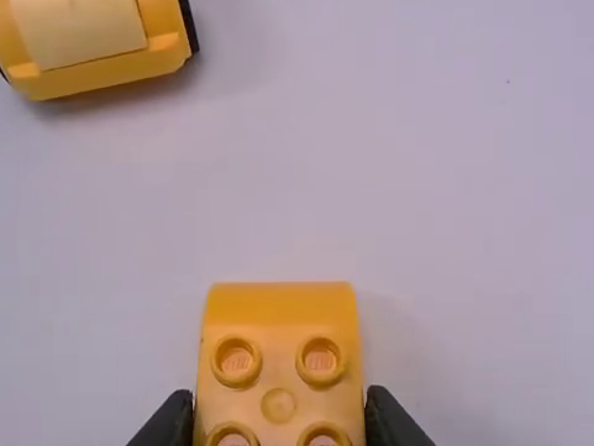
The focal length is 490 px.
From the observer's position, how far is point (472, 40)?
169 millimetres

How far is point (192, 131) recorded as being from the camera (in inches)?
5.95

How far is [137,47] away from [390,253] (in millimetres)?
92

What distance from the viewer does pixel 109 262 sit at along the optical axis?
12.8 centimetres

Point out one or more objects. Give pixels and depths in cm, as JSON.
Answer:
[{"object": "curved brick", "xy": [279, 403], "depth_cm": 8.8}]

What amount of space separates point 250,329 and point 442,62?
4.57 inches

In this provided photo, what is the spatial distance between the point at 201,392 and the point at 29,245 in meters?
0.075

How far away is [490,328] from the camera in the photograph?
0.117 meters

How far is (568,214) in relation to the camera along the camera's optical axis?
0.132 m

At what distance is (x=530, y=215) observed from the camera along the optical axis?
0.132 metres

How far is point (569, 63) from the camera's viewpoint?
0.162 metres

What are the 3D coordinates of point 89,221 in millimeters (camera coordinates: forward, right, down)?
(135, -59, 0)

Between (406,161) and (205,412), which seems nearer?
(205,412)

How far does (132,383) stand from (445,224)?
89 mm

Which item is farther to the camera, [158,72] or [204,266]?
[158,72]

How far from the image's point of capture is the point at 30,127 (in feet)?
0.505

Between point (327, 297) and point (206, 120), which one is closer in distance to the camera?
point (327, 297)

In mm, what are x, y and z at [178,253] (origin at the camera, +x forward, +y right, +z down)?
(129, -32, 8)
